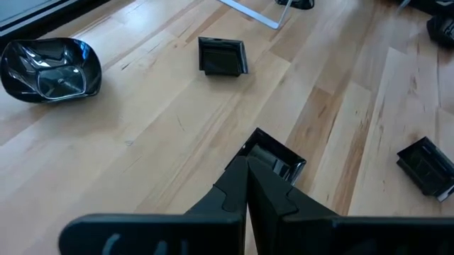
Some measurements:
Operator: How far past the fingertips, in the pointing direction, is the glossy rounded plate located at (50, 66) (millimetres)? A rough figure will do.
Robot: 149
Operator: How much up or down, in tool terms, separates the jaws' aim from the glossy rounded plate (millimetres)? A rough figure will do. Count down as positive.
Robot: -36
Operator: Estimate the left/right move needed to align the gripper with the glossy rounded plate. I need it in millimetres. A rough figure will do. Count left as positive.
Robot: +197
